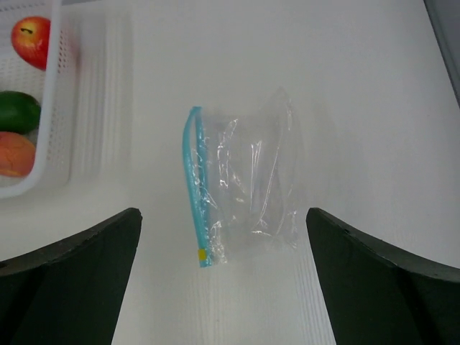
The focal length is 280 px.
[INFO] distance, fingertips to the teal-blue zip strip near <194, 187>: 9 in.
